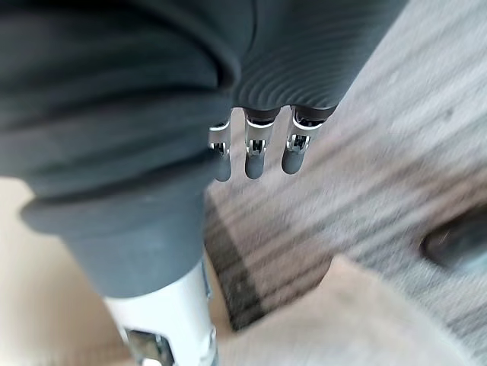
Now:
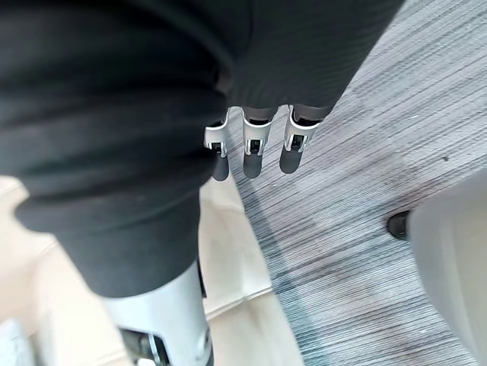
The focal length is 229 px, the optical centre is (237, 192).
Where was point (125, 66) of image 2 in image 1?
on the gripper
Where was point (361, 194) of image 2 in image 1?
[354, 179]
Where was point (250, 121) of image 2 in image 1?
on the gripper
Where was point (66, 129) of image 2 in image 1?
on the gripper
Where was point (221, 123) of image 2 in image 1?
on the gripper
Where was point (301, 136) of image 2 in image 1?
on the gripper
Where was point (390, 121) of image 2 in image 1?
[374, 77]
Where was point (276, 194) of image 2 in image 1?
[238, 198]
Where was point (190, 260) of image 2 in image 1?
on the gripper
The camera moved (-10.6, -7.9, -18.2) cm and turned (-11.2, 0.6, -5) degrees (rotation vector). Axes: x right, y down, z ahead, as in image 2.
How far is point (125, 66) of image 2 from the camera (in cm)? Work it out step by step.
Match in image 1: it moves with the camera, so can't triangulate
Depth by eye ~ 4.1 cm
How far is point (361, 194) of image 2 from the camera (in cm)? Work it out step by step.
Match in image 1: (354, 179)
Lens distortion: small
Corrected for the turn = (354, 179) rotated by (11.2, -0.6, 5) degrees = (357, 144)
Parallax in y = 144 - 194 = -50 px
Pixels from centre = 144 - 192 = -48 px
Depth = (focal length * move down - pixels from centre * move ahead) / parallax = (229 * (-7.9) - (-48) * (-18.2)) / (-50) = (-1809.1 - 873.6) / (-50) = -2682.7 / (-50) = 53.7 cm
